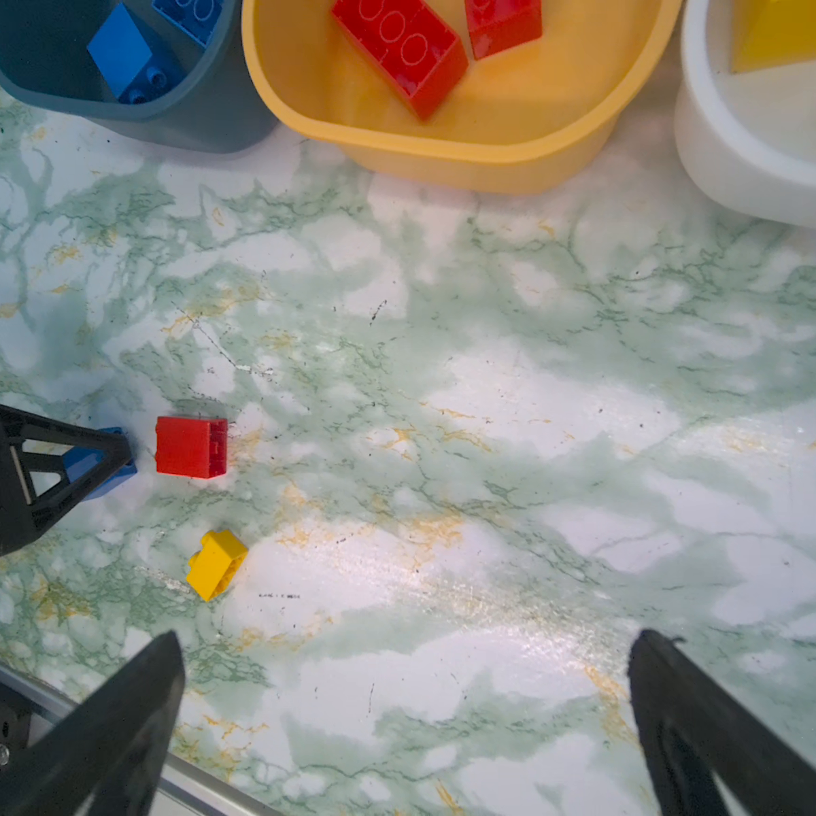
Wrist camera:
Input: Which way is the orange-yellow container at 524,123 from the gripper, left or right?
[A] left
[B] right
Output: B
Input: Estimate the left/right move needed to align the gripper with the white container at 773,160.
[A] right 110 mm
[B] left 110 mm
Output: A
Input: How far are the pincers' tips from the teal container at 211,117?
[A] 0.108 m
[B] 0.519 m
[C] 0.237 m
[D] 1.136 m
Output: C
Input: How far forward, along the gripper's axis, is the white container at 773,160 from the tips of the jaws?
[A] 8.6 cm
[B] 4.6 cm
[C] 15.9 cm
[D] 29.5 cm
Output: A
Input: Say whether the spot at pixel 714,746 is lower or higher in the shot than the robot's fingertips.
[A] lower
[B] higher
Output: A
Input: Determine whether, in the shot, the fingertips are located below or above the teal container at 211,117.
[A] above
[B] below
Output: B
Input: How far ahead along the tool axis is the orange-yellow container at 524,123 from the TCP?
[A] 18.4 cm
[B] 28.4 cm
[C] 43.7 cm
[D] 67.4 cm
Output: A
